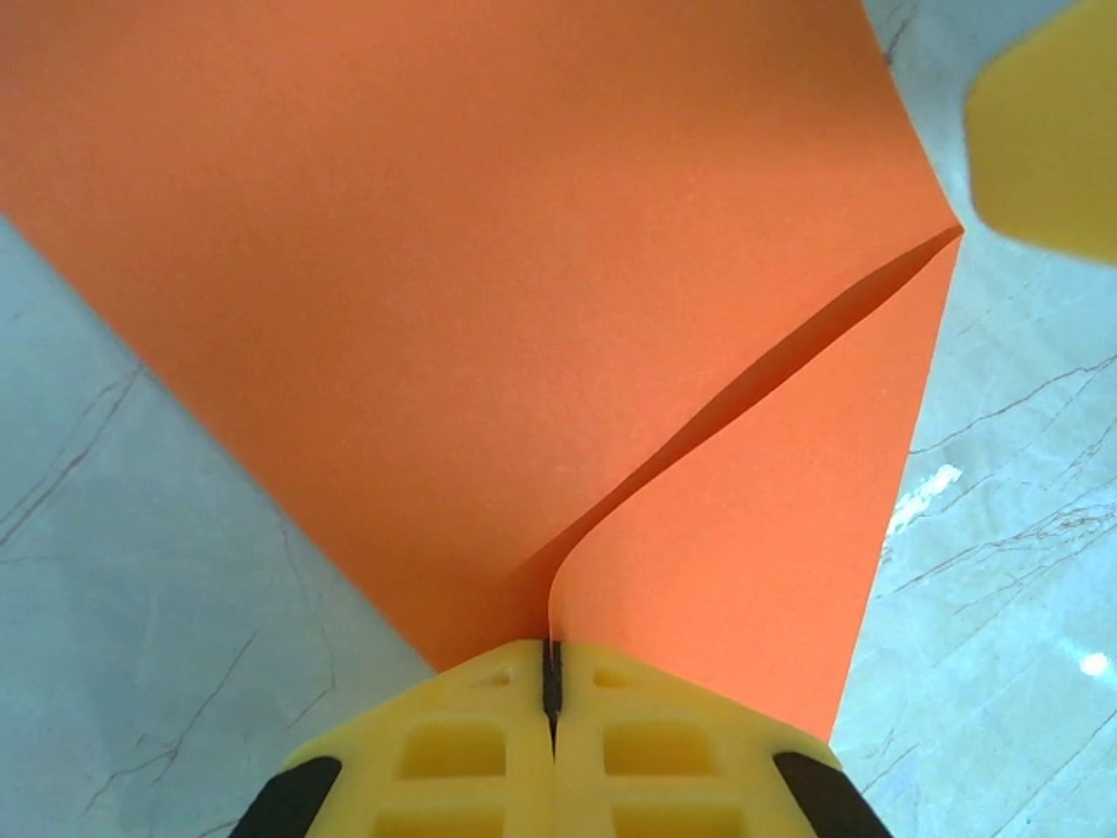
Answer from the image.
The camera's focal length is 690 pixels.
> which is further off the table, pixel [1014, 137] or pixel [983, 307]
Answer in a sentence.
Pixel [1014, 137] is higher.
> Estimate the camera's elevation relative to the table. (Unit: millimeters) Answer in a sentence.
The camera is at 80 millimeters.
